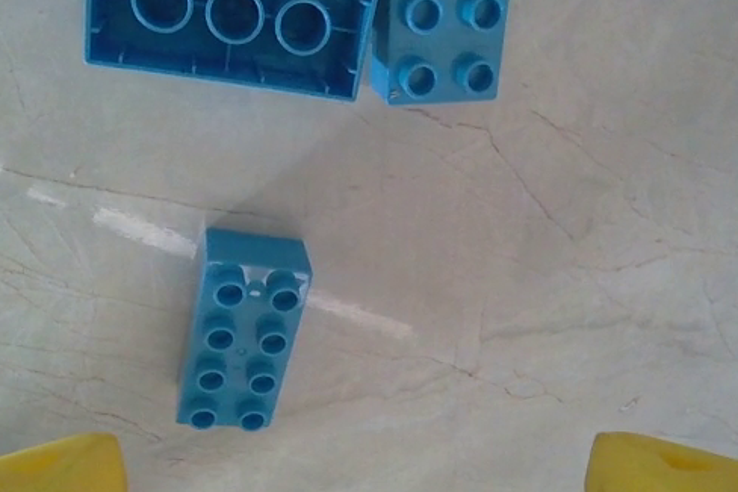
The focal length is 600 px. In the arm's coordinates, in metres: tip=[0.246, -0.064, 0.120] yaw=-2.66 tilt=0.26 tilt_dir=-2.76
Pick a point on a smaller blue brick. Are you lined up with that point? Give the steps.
Smaller blue brick: at (257, 276)
Where the gripper would land: (266, 202)
Offset right in the picture ≈ -0.007 m
Offset up in the picture ≈ -0.015 m
Picture right, in the arm's axes = (cos(yaw), sin(yaw)) = (cos(-2.66), sin(-2.66)) = (-0.886, -0.463)
Picture up, in the arm's axes = (-sin(yaw), cos(yaw)) = (0.463, -0.886)
Move = offset right · picture right + offset up · picture up = -0.007 · (-0.886, -0.463) + (-0.015) · (0.463, -0.886) = (-0.001, 0.017) m
Goal = tip + move = (0.246, -0.064) + (-0.001, 0.017) = (0.245, -0.047) m
Length of the move = √((-0.001)² + 0.017²) = 0.017 m
Lined up (within 0.02 m)? 0.017 < 0.02, so yes
